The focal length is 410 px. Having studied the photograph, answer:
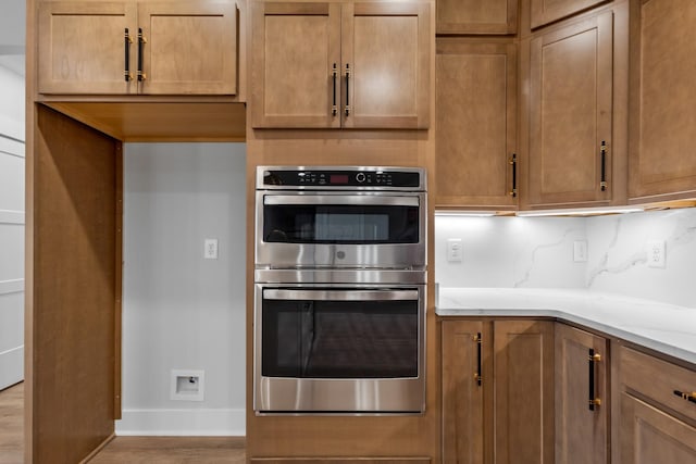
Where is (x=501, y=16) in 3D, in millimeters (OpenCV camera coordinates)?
(772, -1080, 2043)

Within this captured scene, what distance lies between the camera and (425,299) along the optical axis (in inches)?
65.9

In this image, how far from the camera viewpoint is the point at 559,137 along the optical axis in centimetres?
189

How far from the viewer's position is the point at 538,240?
2299 millimetres

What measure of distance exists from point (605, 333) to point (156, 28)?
2.07 meters

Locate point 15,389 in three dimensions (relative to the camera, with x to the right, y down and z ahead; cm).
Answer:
(-258, 123, 316)

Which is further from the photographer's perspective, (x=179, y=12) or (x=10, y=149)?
(x=10, y=149)

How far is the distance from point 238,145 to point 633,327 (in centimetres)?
206

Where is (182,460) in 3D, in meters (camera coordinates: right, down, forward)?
(-0.87, 1.19, 2.13)

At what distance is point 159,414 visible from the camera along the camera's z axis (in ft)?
7.78

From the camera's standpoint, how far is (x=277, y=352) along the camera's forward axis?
1.67m

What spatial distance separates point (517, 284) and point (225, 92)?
1.81m

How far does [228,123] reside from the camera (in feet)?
6.63

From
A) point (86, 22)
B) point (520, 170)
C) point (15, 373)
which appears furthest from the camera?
point (15, 373)

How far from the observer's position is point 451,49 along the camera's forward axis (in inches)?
80.7

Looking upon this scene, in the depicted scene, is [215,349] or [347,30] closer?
[347,30]

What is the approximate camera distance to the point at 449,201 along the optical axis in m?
2.05

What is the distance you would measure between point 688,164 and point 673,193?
0.37 feet

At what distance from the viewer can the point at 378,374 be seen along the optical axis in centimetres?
168

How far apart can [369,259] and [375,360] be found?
16.5 inches

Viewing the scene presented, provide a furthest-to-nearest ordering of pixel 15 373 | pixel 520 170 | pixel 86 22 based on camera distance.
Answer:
1. pixel 15 373
2. pixel 520 170
3. pixel 86 22

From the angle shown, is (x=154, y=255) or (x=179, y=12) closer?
(x=179, y=12)

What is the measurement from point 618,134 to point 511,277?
36.2 inches
